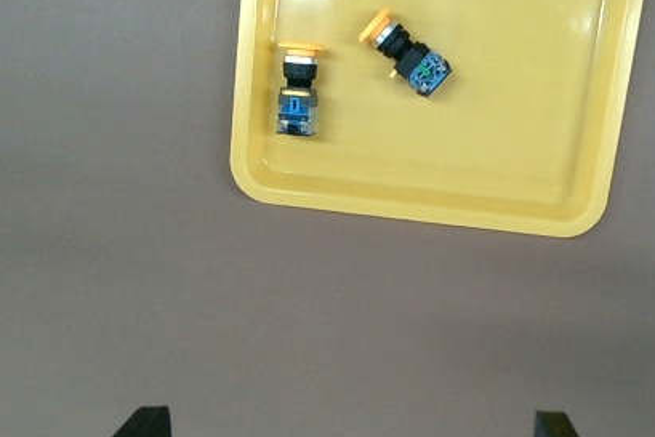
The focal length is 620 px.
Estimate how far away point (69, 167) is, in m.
0.572
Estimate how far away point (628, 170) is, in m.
0.567
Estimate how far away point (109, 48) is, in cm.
55.2
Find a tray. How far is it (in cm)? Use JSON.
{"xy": [526, 68], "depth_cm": 55.2}
